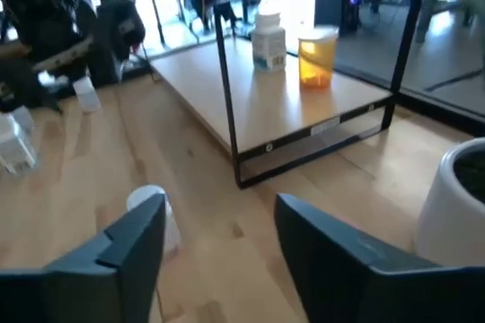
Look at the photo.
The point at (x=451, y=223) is 0.028 meters above the table.
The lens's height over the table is 0.173 meters.
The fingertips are 0.088 meters off the table.
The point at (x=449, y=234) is 0.021 meters above the table.
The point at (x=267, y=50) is 0.045 meters above the table.
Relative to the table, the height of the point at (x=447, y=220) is 0.027 meters.
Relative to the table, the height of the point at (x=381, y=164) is 0.000 meters.
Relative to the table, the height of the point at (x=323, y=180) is 0.000 meters.
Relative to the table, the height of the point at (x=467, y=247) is 0.022 meters.
